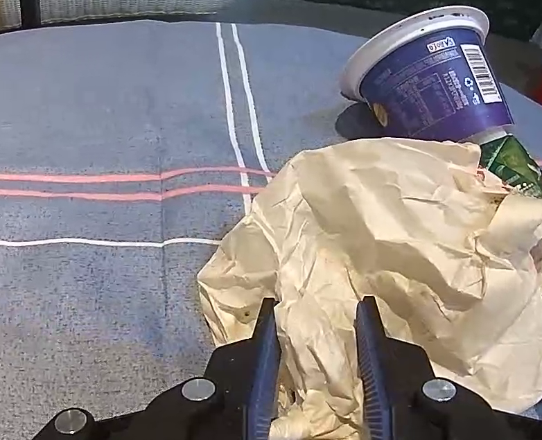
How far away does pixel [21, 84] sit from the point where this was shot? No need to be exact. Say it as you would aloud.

Nine inches.

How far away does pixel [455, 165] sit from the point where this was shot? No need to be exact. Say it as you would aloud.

Five inches.

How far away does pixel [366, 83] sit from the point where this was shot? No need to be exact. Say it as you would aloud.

Eight inches.

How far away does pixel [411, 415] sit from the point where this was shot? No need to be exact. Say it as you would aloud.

Three inches.

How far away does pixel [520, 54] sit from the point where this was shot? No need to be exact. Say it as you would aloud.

Eighty inches.

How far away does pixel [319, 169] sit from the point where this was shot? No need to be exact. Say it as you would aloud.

Five inches.

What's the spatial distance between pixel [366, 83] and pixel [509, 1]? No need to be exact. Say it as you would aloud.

One hundred four inches.

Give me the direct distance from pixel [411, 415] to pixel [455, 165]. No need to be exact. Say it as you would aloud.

Four inches.

